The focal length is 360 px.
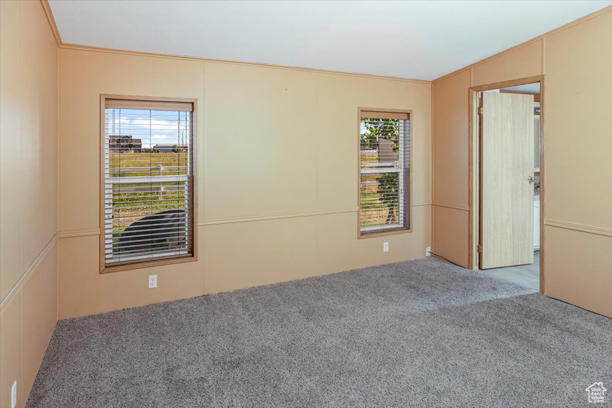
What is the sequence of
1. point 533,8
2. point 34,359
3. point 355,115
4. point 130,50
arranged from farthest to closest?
1. point 355,115
2. point 130,50
3. point 533,8
4. point 34,359

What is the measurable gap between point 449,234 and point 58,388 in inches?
165

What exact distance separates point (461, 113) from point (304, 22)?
7.95 feet

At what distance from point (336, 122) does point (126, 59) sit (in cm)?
224

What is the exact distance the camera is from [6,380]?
5.36ft

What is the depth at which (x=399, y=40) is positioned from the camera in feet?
10.7

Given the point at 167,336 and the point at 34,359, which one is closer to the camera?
the point at 34,359

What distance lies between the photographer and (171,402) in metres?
1.98

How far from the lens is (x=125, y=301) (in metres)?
3.31

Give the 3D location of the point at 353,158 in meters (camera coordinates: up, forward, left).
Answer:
(0.56, 4.34, -0.58)

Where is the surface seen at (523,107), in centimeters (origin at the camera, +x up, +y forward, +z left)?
(116, 431, -261)

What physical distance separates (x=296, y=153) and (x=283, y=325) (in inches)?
75.0

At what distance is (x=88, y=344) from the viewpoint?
264cm

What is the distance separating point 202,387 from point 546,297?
10.3 ft

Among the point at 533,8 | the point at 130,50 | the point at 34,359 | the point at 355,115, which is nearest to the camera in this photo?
the point at 34,359

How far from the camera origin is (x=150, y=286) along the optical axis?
11.2 feet

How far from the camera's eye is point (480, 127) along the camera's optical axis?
165 inches

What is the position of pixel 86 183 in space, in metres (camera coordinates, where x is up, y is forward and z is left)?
(0.18, 3.14, 1.92)

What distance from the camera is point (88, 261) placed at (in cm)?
317

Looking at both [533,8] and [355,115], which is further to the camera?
[355,115]

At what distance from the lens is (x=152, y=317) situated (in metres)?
3.10

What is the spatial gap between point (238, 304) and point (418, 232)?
264 cm

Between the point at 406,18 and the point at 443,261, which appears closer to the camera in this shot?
the point at 406,18
